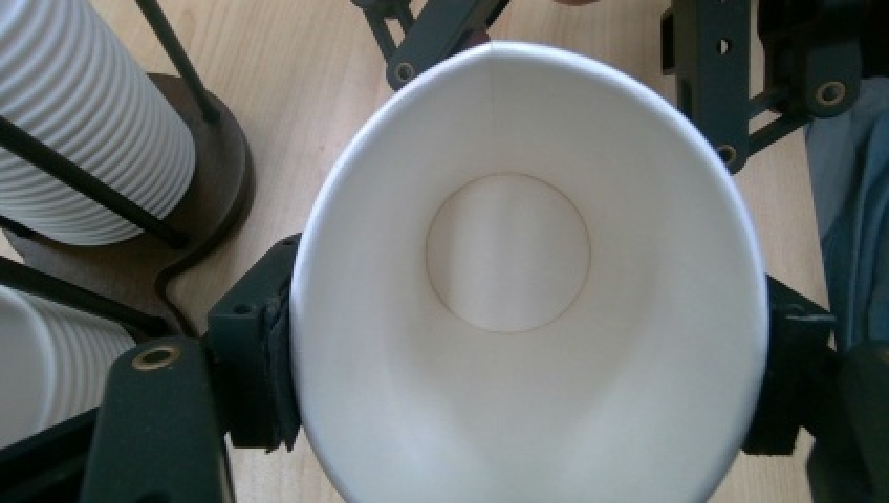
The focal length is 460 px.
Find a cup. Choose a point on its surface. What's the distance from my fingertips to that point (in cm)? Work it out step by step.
Where the fingertips would meet: pixel (485, 259), depth ≈ 11.2 cm
Cup: pixel (514, 260), depth ≈ 12.5 cm
Forward = object depth - fingertip depth = 12.5 - 11.2 = 1.3 cm
Right of the fingertips ≈ 0.9 cm
Down from the fingertips ≈ 0.1 cm
Distance = sqrt(forward^2 + right^2 + down^2) = sqrt(1.3^2 + 0.9^2 + 0.1^2) = 1.6 cm
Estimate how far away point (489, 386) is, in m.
0.101
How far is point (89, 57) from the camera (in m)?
0.142
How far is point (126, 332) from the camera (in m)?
0.181
